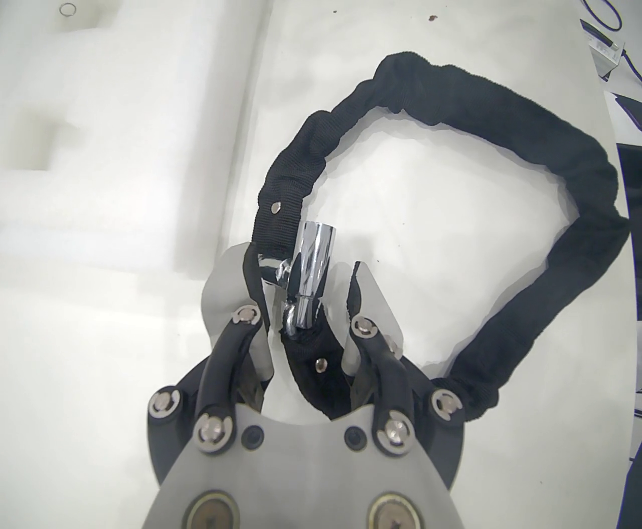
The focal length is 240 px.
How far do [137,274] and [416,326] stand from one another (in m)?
0.170

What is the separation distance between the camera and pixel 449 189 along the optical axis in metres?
0.142

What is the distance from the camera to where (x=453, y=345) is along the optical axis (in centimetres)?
13.5

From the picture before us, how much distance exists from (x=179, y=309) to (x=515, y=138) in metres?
0.223

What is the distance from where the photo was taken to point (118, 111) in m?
0.116

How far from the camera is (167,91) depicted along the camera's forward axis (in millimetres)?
116

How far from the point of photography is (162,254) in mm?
107

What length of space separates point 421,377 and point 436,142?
14.0 cm

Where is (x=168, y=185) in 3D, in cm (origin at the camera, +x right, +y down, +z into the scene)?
(-6.5, -3.9, 11.0)

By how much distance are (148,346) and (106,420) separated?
5.4cm

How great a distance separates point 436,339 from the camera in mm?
136

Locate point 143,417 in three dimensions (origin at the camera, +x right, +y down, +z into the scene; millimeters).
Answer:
(-98, 89, 138)

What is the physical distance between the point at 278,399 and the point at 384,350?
0.088 m

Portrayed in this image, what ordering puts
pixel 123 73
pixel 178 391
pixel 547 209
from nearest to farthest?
pixel 178 391 → pixel 123 73 → pixel 547 209

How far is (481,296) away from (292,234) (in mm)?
115

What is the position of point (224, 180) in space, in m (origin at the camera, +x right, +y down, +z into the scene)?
(-0.047, -0.051, 0.137)

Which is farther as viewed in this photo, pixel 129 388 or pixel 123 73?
pixel 129 388

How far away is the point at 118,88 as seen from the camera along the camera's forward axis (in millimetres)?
118

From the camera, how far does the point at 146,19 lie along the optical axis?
122 mm

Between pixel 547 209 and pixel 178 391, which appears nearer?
pixel 178 391

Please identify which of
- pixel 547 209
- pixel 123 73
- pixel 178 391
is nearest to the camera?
pixel 178 391

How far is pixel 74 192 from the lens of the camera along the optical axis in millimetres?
112
